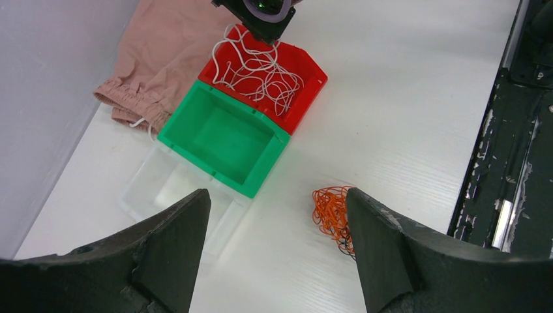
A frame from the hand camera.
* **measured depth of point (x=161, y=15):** 59.9 cm
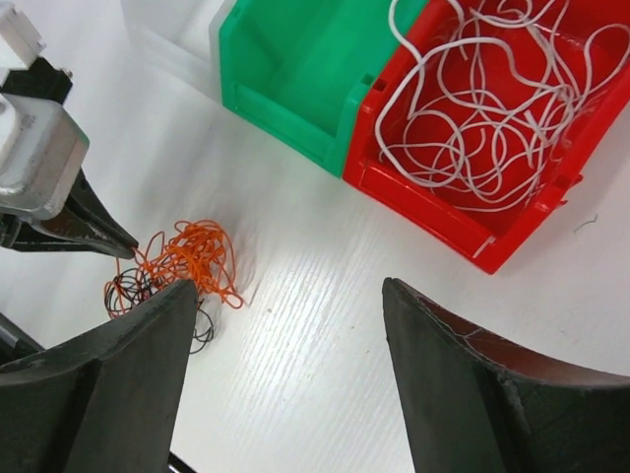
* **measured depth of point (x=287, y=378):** 33.7 cm
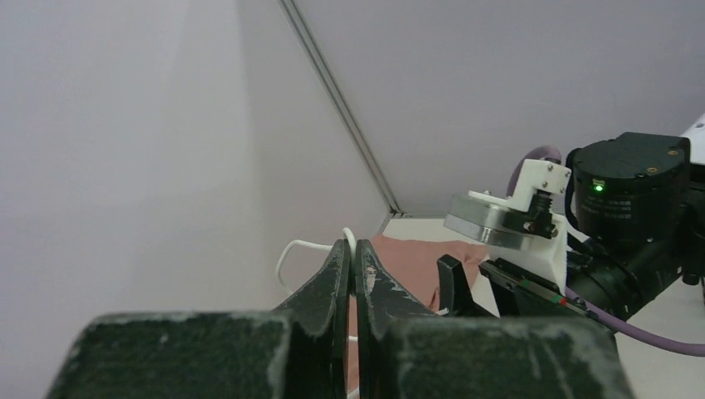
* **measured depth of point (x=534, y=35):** 68.1 cm
